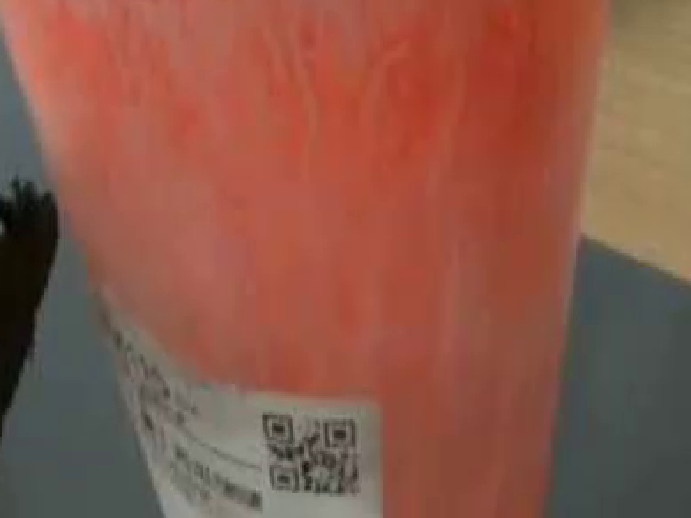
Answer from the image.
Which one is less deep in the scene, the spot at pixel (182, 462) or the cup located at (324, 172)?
the cup located at (324, 172)

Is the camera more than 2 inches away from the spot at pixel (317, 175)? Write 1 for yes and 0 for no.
1

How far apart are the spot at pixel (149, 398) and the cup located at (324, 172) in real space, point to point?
1.7 inches

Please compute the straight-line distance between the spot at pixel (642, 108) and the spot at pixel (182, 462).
10.9 inches

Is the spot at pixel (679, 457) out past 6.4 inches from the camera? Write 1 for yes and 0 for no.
1

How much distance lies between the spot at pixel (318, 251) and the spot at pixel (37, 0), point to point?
1.2 inches

